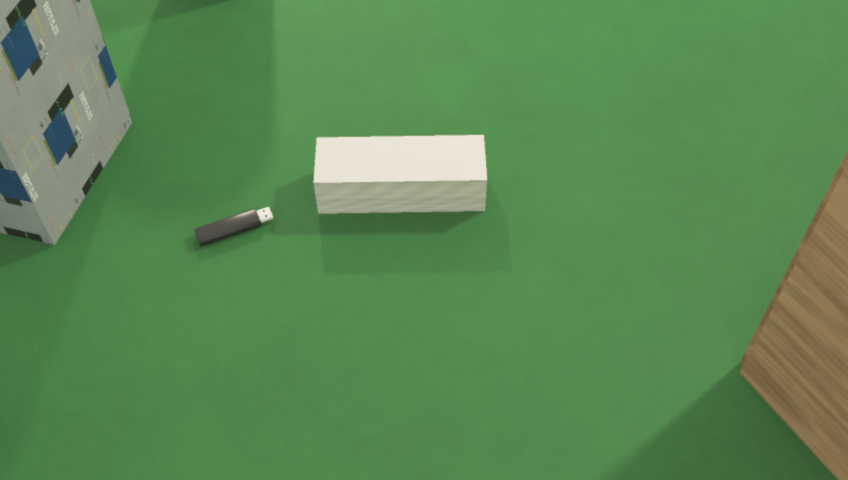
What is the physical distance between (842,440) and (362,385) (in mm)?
207

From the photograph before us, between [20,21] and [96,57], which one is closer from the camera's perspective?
[20,21]

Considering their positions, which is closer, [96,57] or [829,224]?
[829,224]

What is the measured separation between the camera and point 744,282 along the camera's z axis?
1.552ft

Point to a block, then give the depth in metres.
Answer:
(400, 174), 0.484 metres

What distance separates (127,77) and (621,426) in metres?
0.347

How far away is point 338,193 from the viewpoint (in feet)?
1.603

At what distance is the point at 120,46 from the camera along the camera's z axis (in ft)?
1.907

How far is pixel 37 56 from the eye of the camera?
0.441 m

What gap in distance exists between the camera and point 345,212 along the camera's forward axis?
501mm

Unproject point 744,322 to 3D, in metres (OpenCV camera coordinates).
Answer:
(0.154, 0.040, 0.459)

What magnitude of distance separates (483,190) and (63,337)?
217 millimetres

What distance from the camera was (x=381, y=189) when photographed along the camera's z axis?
48.6cm

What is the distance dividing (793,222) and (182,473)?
12.83 inches

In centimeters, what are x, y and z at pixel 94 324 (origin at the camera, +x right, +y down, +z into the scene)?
(-15.8, 4.1, 46.0)

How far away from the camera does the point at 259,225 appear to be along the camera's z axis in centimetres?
49.3

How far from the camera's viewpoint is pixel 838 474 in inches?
16.09

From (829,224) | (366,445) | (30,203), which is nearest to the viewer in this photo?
(829,224)
